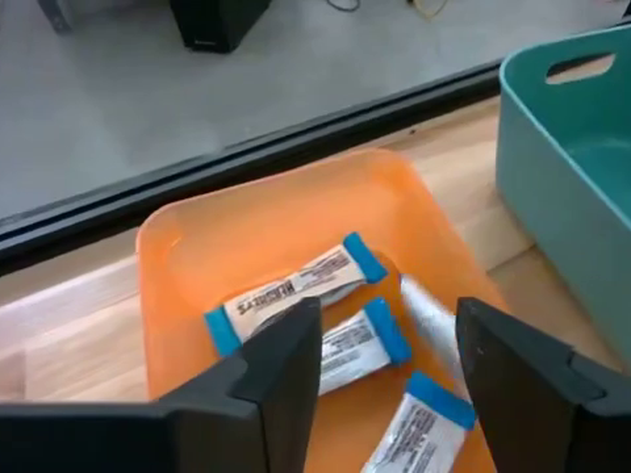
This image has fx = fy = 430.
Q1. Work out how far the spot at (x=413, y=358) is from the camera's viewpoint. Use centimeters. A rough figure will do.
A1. ~20 cm.

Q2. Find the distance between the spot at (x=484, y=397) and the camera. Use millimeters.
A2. ~86 mm.

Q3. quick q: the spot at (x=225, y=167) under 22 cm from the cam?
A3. No.

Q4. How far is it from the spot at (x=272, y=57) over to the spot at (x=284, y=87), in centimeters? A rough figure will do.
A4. ~27 cm.

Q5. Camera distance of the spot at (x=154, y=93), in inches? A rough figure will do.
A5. ~77 in.

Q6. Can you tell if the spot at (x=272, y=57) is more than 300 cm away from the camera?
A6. No.

